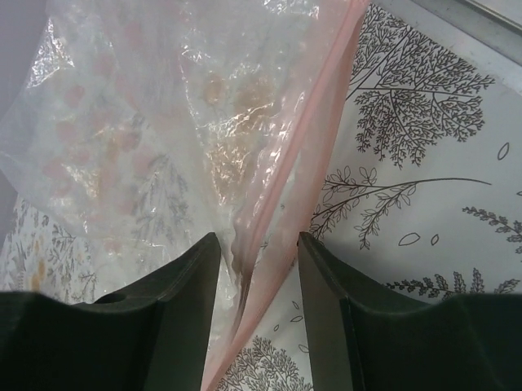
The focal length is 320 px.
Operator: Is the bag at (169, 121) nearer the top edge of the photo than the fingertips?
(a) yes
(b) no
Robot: (a)
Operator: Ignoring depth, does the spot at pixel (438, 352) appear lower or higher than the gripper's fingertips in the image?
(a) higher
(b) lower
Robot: (b)
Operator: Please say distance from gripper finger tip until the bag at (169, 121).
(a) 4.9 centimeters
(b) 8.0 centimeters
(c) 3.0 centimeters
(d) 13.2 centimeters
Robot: (d)
